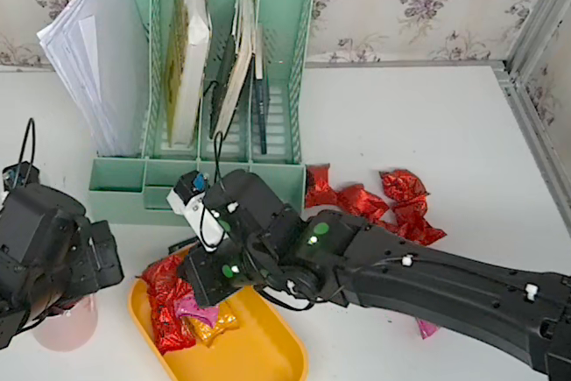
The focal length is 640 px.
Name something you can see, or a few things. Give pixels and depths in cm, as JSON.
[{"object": "white book in organizer", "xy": [192, 24], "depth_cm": 91.0}, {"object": "dark notebooks in organizer", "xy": [241, 63], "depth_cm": 97.7}, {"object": "white paper stack", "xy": [97, 41], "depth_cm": 92.0}]
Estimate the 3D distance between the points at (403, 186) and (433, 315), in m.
0.520
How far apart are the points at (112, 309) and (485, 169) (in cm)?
66.2
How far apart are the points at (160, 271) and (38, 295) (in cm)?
27.3
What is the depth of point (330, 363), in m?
0.873
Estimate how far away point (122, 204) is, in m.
0.973
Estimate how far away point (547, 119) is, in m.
1.210
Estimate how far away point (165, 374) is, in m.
0.806
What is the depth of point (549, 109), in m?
1.205
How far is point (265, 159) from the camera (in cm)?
109.5
